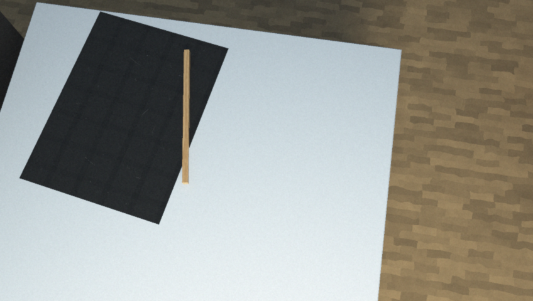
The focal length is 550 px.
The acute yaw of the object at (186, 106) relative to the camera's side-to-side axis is 88 degrees.
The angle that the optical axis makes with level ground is 72 degrees.
